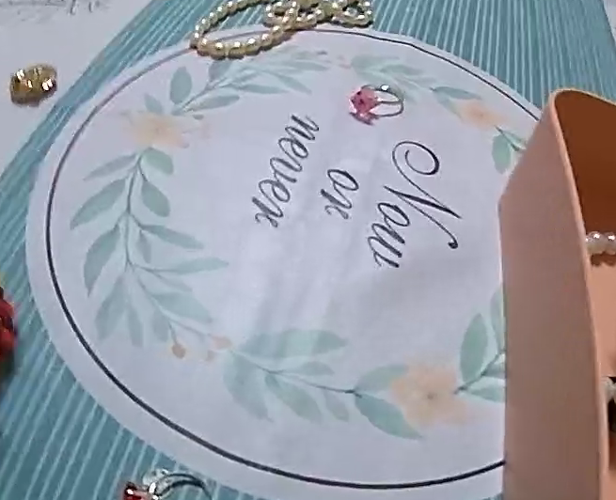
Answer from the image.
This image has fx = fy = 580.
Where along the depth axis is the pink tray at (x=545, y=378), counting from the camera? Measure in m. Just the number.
0.129
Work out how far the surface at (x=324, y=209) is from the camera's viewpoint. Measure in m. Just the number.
0.182
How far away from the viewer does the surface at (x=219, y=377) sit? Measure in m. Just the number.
0.144
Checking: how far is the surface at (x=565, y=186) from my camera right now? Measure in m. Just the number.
0.139
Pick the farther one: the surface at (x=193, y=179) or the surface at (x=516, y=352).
surface at (x=193, y=179)
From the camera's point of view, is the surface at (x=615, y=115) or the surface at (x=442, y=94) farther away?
surface at (x=442, y=94)
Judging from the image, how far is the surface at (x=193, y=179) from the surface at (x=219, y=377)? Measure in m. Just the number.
0.071
